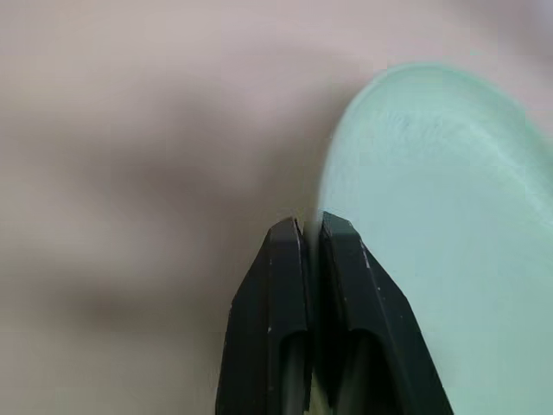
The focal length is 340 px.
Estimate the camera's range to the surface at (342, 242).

2.9 inches

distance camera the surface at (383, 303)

2.5 inches

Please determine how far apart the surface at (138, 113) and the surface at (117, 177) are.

1.1 inches

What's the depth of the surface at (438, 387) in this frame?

2.2 inches

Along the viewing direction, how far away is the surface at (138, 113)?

5.0 inches

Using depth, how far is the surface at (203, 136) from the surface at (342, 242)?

3.2 inches

